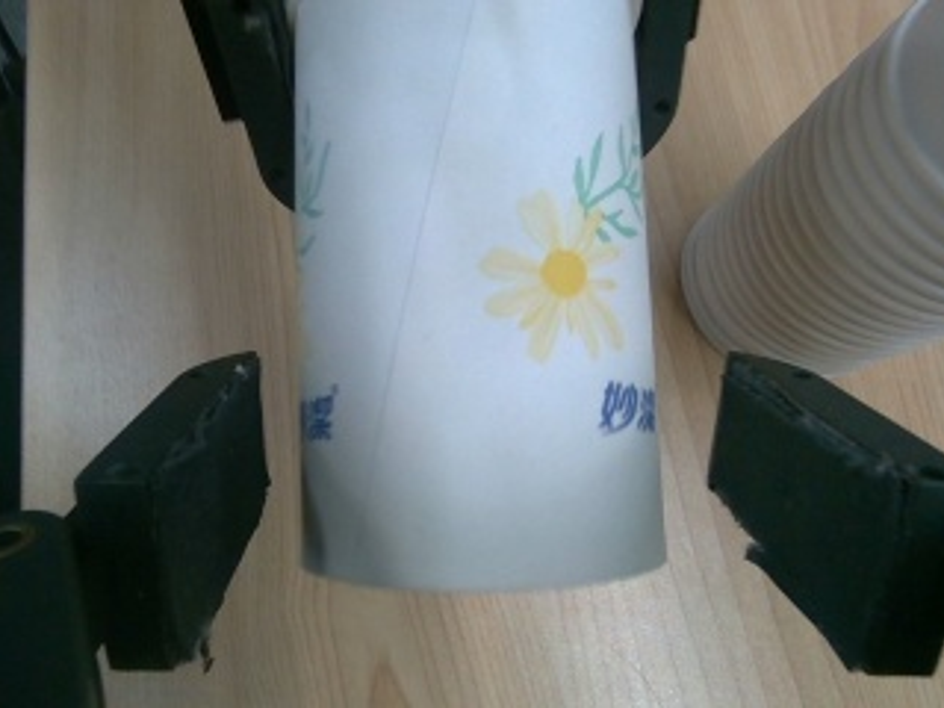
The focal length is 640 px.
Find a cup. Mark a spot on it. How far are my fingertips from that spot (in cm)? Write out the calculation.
Where the fingertips would meet: pixel (482, 402), depth ≈ 11.2 cm
Cup: pixel (479, 296), depth ≈ 7.5 cm
Ahead = object depth − fingertip depth = 7.5 − 11.2 = -3.7 cm
Right of the fingertips ≈ -0.3 cm
Down from the fingertips ≈ -1.5 cm
Straight-line distance = √(ahead² + right² + down²) = √((-3.7)² + (-0.3)² + (-1.5)²) = 4.0 cm
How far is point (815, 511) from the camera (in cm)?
7.6
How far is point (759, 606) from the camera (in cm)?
19.6
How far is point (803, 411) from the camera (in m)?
0.079
